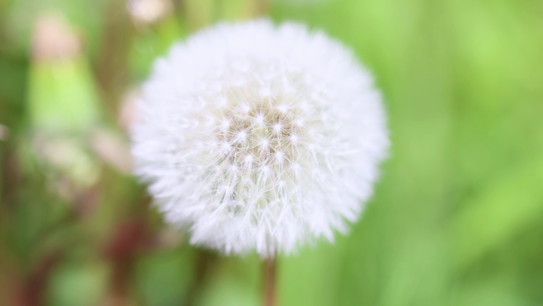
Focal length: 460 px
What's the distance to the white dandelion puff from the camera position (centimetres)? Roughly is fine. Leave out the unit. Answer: 8
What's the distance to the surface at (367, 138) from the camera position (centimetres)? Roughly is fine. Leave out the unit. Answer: 8
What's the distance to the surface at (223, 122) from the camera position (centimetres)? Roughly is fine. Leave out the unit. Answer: 8
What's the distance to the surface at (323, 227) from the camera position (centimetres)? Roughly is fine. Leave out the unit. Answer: 8
